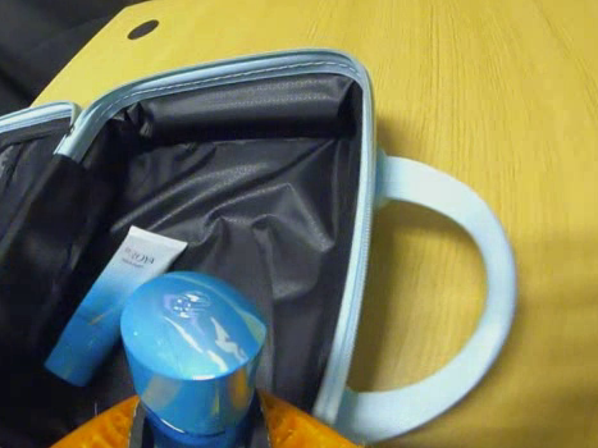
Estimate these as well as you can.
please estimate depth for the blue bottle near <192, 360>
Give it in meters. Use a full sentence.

The distance from the camera to the blue bottle near <192, 360> is 0.083 m.

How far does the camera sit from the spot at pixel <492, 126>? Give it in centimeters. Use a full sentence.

The camera sees the spot at pixel <492, 126> at a depth of 30.4 cm.

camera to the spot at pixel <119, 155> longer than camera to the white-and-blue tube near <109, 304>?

Yes.

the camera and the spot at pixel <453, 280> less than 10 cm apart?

No.

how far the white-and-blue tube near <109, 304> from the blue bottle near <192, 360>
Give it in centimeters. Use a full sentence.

Going straight from the white-and-blue tube near <109, 304> to the blue bottle near <192, 360> covers 23.2 cm.

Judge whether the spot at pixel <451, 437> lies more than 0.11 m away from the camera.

Yes.

